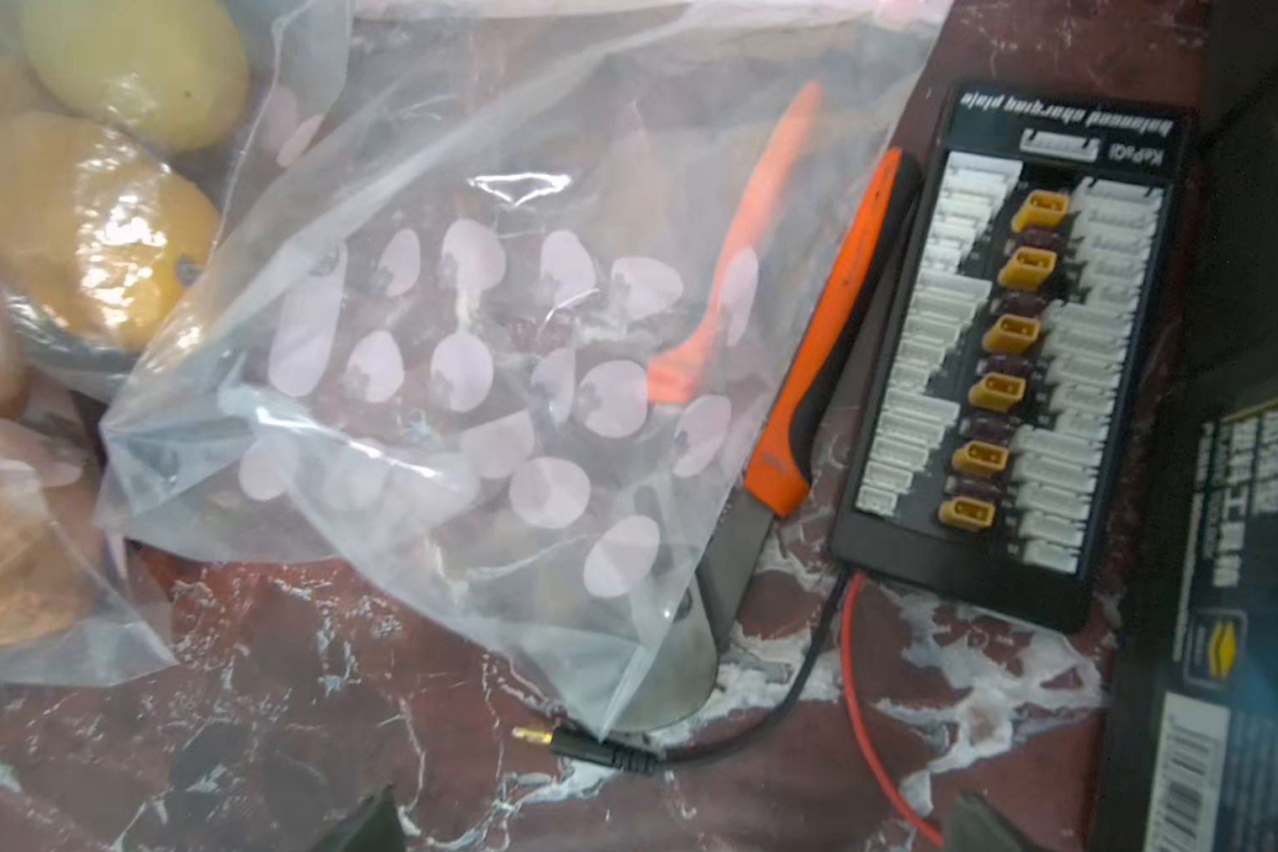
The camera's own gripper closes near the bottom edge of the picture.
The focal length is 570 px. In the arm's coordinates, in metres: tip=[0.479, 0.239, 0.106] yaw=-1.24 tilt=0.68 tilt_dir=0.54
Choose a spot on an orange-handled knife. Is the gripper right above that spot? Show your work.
Orange-handled knife: pixel (820, 350)
Where the gripper would land: (718, 728)
Error right in the image ≈ 0.034 m
Error up in the image ≈ 0.105 m
Image right, in the arm's axes = (cos(yaw), sin(yaw)) = (cos(-1.24), sin(-1.24)) = (0.325, -0.946)
Image up, in the arm's axes = (-sin(yaw), cos(yaw)) = (0.946, 0.325)
Move = error right × image right + error up × image up = 0.034 × (0.325, -0.946) + 0.105 × (0.946, 0.325) = (0.110, 0.002) m
Goal = tip + move = (0.479, 0.239) + (0.110, 0.002) = (0.589, 0.241) m
Distance to move = √(0.110² + 0.002²) = 0.110 m
Lined up (within 0.02 m)? 0.110 ≥ 0.02, so no
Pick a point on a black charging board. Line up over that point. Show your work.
Black charging board: pixel (1012, 350)
Where the gripper would land: (718, 728)
Error right in the image ≈ 0.087 m
Error up in the image ≈ 0.102 m
Image right, in the arm's axes = (cos(yaw), sin(yaw)) = (cos(-1.24), sin(-1.24)) = (0.325, -0.946)
Image up, in the arm's axes = (-sin(yaw), cos(yaw)) = (0.946, 0.325)
Move = error right × image right + error up × image up = 0.087 × (0.325, -0.946) + 0.102 × (0.946, 0.325) = (0.125, -0.049) m
Goal = tip + move = (0.479, 0.239) + (0.125, -0.049) = (0.604, 0.190) m
Distance to move = √(0.125² + (-0.049)²) = 0.134 m
Lined up before moving (within 0.02 m)? 0.134 ≥ 0.02, so no
